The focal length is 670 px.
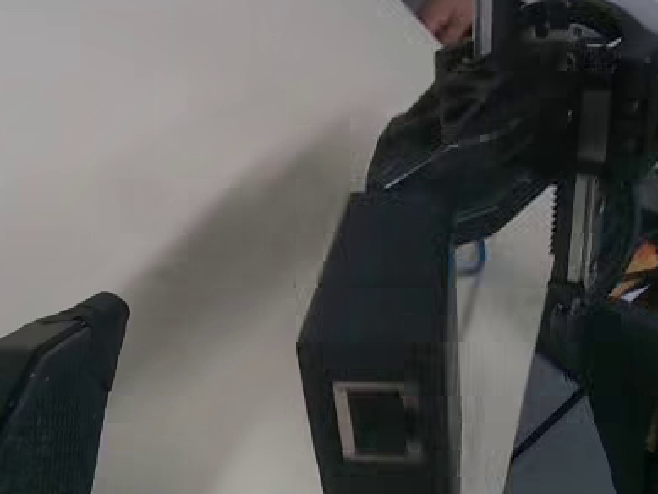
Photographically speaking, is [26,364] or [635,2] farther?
[635,2]

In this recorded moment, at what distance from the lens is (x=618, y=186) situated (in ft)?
0.585

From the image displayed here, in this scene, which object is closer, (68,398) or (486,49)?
(68,398)

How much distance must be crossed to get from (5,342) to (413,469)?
0.054 m

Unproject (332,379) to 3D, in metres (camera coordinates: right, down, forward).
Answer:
(0.000, 0.017, 0.084)

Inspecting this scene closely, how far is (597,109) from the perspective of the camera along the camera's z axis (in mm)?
170

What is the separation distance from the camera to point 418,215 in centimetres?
11.2

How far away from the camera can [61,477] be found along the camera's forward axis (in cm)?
7.6

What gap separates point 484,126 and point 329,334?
0.095 m

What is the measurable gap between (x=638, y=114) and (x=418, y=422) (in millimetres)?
117

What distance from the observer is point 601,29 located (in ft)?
0.585

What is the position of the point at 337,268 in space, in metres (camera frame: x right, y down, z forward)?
(0.001, 0.003, 0.099)

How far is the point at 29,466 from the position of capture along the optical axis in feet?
0.219

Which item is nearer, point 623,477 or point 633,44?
point 623,477

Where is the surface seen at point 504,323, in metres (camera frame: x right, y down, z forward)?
(0.111, 0.049, 0.428)

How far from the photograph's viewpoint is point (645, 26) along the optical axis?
0.177 m

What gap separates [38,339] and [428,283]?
51 millimetres

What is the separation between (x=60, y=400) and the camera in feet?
0.247

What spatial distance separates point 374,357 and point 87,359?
3.7 cm

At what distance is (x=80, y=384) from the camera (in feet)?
0.272

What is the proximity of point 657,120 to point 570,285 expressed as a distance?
0.049 meters
